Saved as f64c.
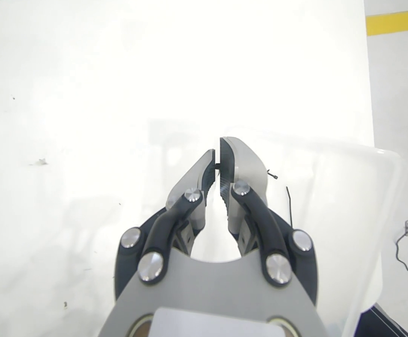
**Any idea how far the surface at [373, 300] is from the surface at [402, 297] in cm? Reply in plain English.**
Taking depth into account, the surface at [373, 300] and the surface at [402, 297] are 177.4cm apart.

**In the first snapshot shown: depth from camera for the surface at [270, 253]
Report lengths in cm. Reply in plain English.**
The estimated depth of the surface at [270, 253] from the camera is 6.7cm.

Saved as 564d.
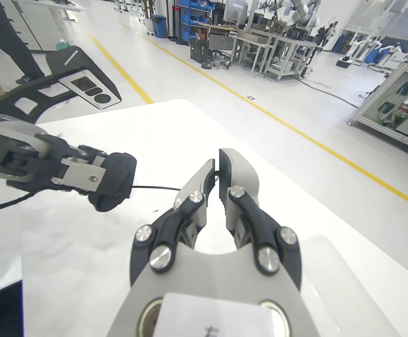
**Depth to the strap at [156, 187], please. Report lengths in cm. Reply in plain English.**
The strap at [156, 187] has a depth from the camera of 37.5cm.

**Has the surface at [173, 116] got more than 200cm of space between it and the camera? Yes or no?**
No.

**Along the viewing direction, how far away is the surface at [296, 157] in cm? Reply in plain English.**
Relative to the camera, the surface at [296, 157] sits at a depth of 165.1cm.

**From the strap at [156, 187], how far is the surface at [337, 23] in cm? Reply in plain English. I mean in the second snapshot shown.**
From the strap at [156, 187] to the surface at [337, 23] it is 820.3cm.

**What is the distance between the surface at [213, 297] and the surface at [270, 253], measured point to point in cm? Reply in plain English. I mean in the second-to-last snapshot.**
Going straight from the surface at [213, 297] to the surface at [270, 253] covers 2.6cm.

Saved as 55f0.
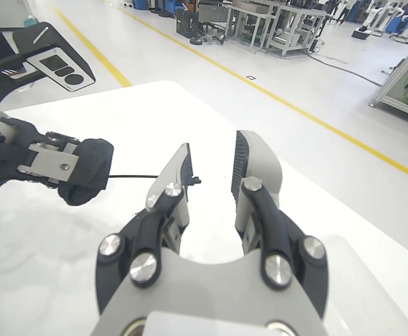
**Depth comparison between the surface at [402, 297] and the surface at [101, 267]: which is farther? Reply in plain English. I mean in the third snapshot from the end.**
Of the pair the surface at [402, 297] and the surface at [101, 267], the one farther out is the surface at [402, 297].

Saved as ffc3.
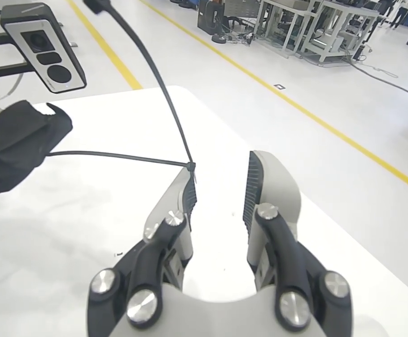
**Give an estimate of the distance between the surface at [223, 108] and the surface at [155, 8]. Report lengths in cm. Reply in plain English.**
Going straight from the surface at [223, 108] to the surface at [155, 8] covers 350.4cm.

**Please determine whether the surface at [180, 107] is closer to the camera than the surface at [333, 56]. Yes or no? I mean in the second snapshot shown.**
Yes.

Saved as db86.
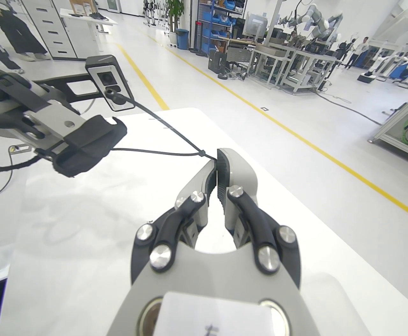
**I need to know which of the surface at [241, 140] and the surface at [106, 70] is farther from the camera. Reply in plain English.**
In terms of distance to the camera, between the surface at [241, 140] and the surface at [106, 70] the larger belongs to the surface at [241, 140].

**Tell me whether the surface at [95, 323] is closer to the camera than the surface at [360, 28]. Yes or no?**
Yes.

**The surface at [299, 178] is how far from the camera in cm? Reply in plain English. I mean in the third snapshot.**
Relative to the camera, the surface at [299, 178] sits at a depth of 47.3cm.

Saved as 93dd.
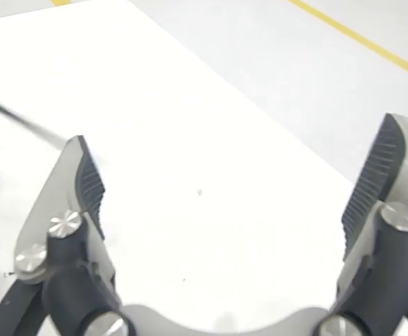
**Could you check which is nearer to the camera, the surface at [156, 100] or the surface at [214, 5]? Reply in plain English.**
Comparing how far the surface at [156, 100] and the surface at [214, 5] are from the camera, the nearer is the surface at [156, 100].

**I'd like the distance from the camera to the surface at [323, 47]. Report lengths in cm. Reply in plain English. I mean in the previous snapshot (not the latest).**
Along the camera's viewing axis, the surface at [323, 47] is 311.9cm out.

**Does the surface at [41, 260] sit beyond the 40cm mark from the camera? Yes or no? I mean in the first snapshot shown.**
No.

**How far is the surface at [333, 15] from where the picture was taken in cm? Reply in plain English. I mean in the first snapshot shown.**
In camera coordinates, the surface at [333, 15] has a depth of 19.6cm.

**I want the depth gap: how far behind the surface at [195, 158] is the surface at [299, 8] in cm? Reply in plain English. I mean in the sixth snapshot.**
The extra depth of the surface at [299, 8] over the surface at [195, 158] is 165.1cm.

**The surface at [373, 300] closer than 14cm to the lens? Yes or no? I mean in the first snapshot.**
No.

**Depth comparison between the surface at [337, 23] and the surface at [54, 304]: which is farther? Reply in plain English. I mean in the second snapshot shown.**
Between the surface at [337, 23] and the surface at [54, 304], the object deeper in the scene is the surface at [337, 23].

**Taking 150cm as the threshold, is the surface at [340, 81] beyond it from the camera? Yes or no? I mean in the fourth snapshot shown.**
Yes.

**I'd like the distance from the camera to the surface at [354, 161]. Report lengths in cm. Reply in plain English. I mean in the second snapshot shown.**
The surface at [354, 161] is at a depth of 175.4cm.

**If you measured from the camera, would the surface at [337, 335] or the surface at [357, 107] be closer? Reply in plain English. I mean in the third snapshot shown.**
Comparing how far the surface at [337, 335] and the surface at [357, 107] are from the camera, the nearer is the surface at [337, 335].

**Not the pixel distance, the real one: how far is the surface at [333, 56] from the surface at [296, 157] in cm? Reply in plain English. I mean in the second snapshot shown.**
Measured point to point, the surface at [333, 56] and the surface at [296, 157] are 699.2cm apart.

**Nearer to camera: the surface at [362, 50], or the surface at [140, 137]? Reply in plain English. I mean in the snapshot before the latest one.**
Of the surface at [362, 50] and the surface at [140, 137], nearest the camera position is the surface at [140, 137].

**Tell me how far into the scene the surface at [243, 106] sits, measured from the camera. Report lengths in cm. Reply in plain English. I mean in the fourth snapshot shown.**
From the lens, the surface at [243, 106] is about 203.5cm away.

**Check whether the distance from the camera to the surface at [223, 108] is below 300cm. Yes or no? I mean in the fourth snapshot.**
Yes.

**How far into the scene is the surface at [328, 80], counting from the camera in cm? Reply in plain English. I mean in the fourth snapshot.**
The depth of the surface at [328, 80] is 282.6cm.

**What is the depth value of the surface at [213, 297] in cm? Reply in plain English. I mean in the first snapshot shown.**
The z-distance from the camera to the surface at [213, 297] is 6.8cm.

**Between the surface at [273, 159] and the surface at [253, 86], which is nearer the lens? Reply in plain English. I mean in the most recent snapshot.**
Between the surface at [253, 86] and the surface at [273, 159], the one that comes first in depth is the surface at [273, 159].

